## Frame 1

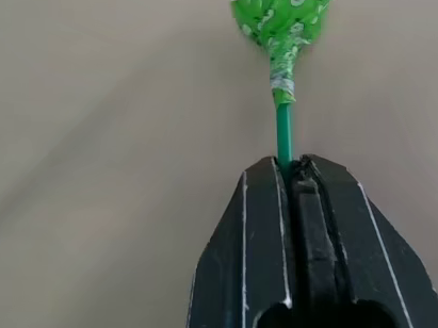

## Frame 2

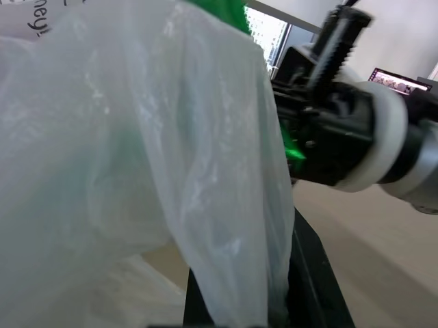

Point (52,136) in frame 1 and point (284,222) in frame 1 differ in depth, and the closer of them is point (284,222) in frame 1.
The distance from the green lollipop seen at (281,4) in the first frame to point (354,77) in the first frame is 2.8 cm.
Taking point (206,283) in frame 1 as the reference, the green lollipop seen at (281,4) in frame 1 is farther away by 4.6 cm.
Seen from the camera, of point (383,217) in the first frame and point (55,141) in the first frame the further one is point (55,141) in the first frame.
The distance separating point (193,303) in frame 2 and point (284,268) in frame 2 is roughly 2.4 cm.
